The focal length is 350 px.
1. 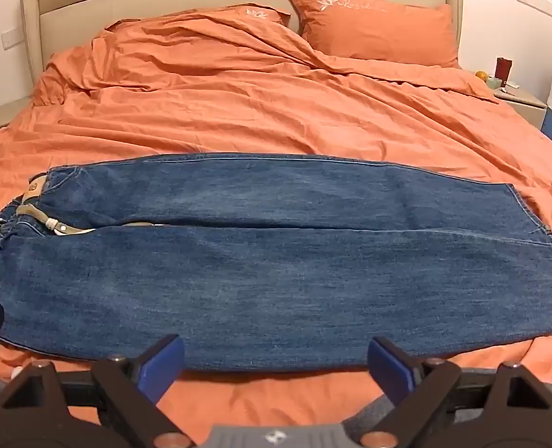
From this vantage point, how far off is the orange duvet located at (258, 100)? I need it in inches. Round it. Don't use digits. Thirty-one inches
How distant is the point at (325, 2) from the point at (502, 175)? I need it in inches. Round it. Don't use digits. Thirty-five inches
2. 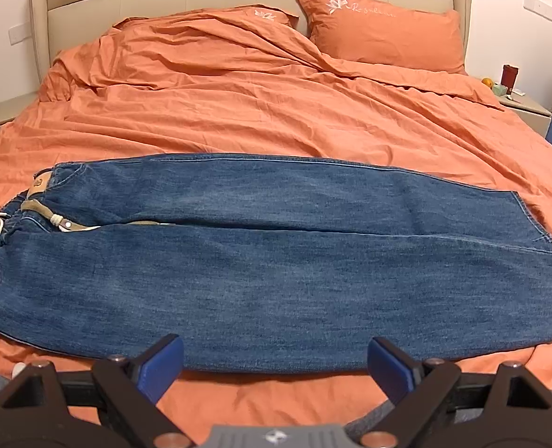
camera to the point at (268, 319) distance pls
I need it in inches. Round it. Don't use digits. Fourteen inches
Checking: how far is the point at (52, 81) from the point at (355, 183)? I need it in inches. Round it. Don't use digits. Forty-three inches
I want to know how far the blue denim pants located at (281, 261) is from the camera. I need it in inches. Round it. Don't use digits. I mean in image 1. Sixteen inches
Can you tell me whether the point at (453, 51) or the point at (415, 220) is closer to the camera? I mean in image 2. The point at (415, 220)
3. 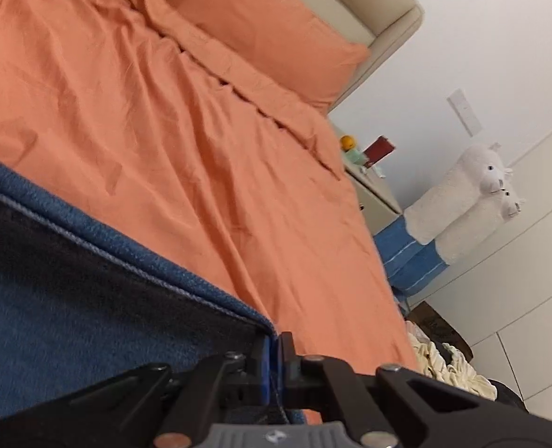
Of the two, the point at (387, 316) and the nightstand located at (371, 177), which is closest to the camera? The point at (387, 316)
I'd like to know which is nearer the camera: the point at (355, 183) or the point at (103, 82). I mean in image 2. The point at (355, 183)
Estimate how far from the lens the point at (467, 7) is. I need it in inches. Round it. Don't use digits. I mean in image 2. Forty-five inches
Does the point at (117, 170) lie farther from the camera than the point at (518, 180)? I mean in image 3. No
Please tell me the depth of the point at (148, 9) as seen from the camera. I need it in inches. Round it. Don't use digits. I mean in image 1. Forty-four inches
